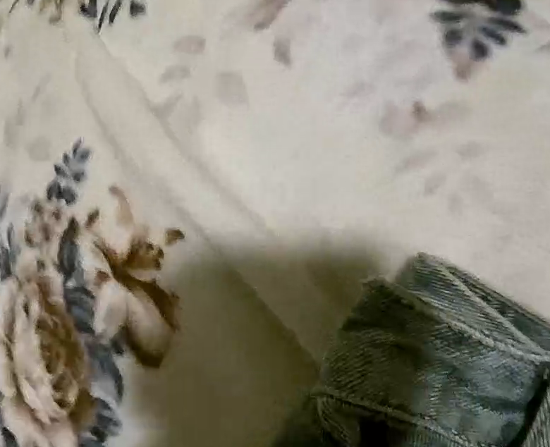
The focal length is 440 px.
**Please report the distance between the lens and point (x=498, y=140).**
0.127 metres

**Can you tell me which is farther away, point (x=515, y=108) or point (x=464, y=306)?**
point (x=515, y=108)

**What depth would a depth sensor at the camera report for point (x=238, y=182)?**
0.155 metres

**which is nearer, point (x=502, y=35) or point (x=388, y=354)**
point (x=388, y=354)

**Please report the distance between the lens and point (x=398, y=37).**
0.148 metres

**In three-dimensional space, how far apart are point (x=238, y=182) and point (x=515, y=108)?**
0.099 metres

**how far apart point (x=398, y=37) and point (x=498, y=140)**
0.055 metres

